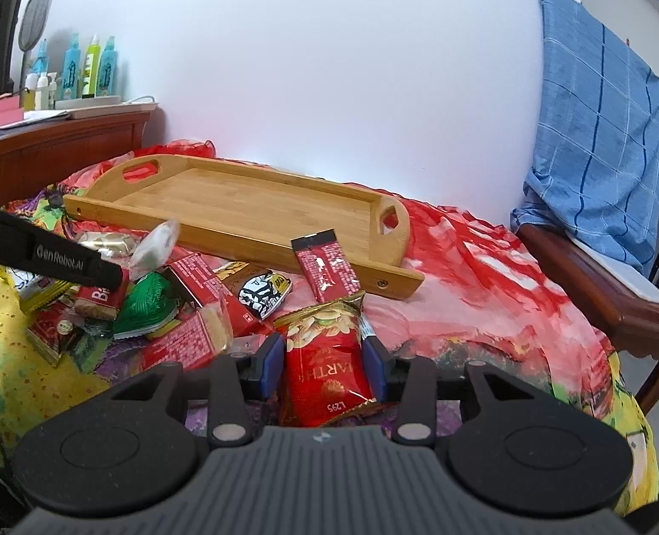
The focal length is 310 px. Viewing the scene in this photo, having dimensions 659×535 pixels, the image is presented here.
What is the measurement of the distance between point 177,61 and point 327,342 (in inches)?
33.23

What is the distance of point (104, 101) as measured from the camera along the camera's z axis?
1.530ft

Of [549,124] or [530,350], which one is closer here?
[530,350]

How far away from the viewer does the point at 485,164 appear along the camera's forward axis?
2.159 feet

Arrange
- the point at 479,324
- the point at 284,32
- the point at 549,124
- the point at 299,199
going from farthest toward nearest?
the point at 284,32 > the point at 549,124 > the point at 299,199 > the point at 479,324

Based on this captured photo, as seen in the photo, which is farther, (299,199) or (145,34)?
(145,34)

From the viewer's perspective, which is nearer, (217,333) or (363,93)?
(217,333)

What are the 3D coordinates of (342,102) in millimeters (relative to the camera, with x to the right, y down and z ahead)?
(30, -371, 646)

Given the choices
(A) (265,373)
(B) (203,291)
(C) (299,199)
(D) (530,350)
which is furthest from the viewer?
(C) (299,199)

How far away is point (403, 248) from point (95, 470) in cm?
26.7

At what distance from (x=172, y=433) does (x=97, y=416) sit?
0.02m

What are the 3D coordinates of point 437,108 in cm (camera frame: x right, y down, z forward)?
(24.6, -35.6, 62.1)

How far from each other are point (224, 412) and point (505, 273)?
40.9 cm

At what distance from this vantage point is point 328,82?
628 mm

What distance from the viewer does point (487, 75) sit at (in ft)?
1.85

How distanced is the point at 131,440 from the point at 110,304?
15.5 cm

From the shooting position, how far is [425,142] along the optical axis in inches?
26.00

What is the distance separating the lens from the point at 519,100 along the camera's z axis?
57.4 centimetres

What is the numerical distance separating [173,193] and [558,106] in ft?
2.53

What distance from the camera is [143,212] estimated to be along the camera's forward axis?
9.85 inches

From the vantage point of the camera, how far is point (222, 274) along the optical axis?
0.757ft

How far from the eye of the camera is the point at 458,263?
353mm

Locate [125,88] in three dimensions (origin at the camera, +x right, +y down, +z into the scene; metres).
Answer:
(-0.578, -0.513, 0.657)
